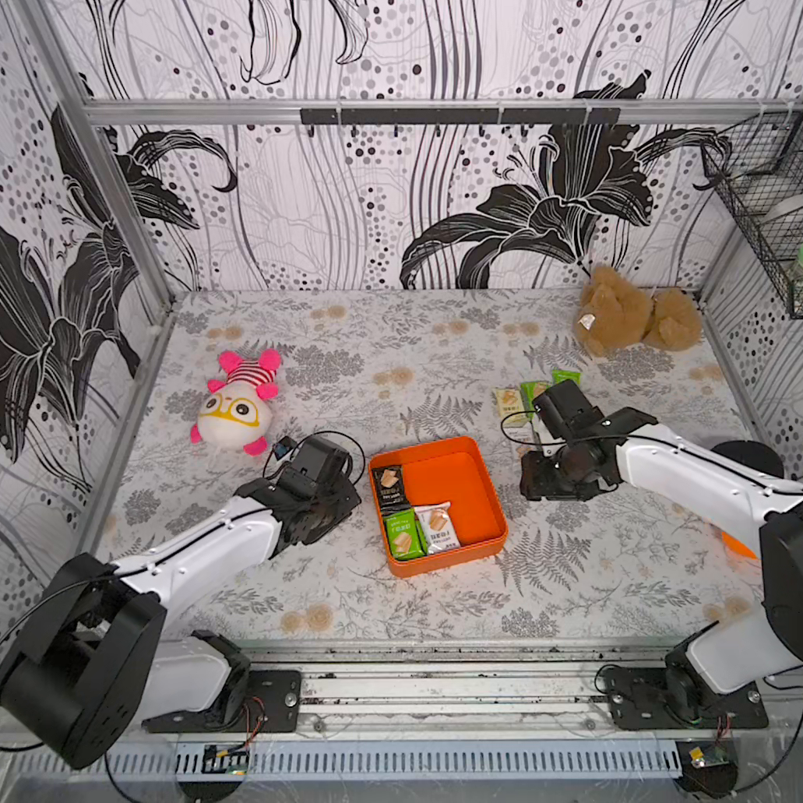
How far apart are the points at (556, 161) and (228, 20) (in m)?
0.59
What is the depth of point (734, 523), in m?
0.51
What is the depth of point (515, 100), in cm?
94.9
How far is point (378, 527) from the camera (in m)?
0.88
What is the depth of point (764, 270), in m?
0.84
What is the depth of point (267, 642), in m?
0.81
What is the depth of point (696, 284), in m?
1.26
